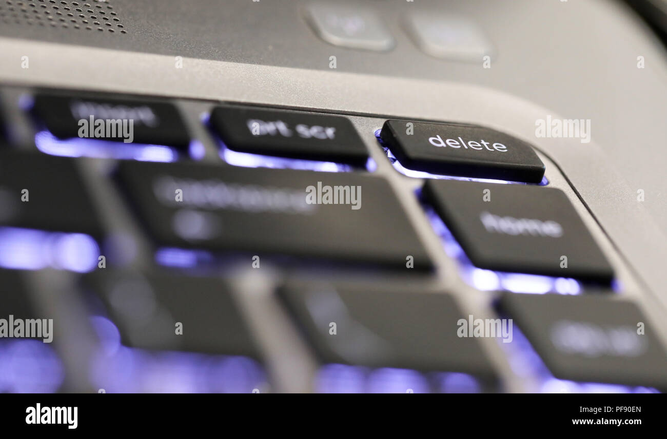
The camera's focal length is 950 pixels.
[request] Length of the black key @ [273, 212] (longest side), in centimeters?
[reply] 2.3 centimetres
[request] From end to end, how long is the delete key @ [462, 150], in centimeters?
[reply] 1.6 centimetres
